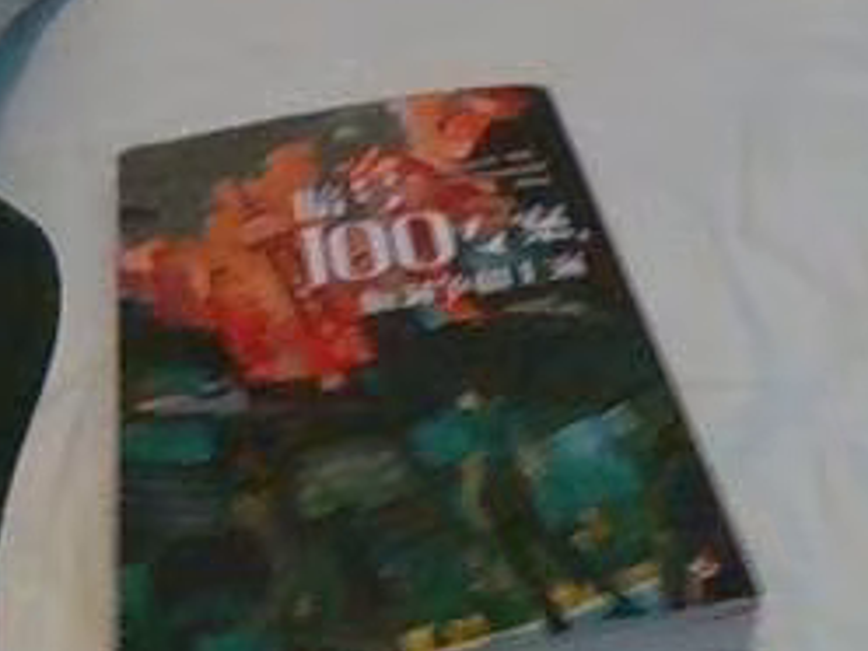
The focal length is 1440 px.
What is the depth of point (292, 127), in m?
0.471
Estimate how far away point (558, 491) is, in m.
0.348
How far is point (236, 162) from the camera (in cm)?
46.0
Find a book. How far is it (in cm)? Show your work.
Position in the image: (397, 393)
Edge pixels: (118, 449), (660, 358)
Size in the image = √((660 − 118)² + (449 − 358)²) = 550 px
True size ≈ 14.2 cm
Depth = focal length × true size / size in the image = 1440 × 14.2 / 550 = 37.2 cm
